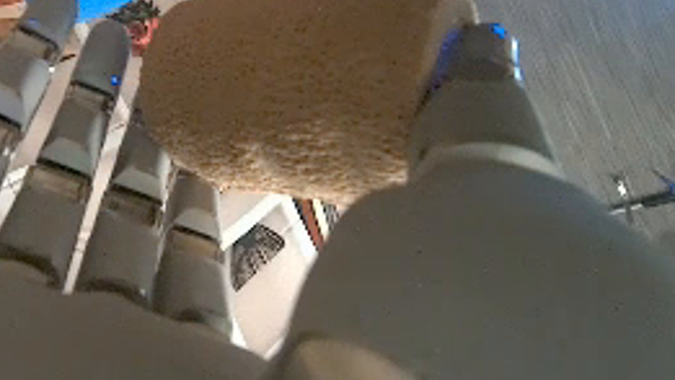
What distance is the tan wrap roll at (x=303, y=89) from the camera at? 0.4 ft
Would you say the point at (x=629, y=91) sits under 3 ft away from the camera? No
How far is the point at (x=246, y=303) from the tan wrap roll at (x=303, y=89)? 2.0 ft
How far into the scene is the point at (x=668, y=81), counting from the camera? 6.3 ft
Estimate the true distance between the point at (x=668, y=81) and the point at (x=578, y=3). 1.0 ft
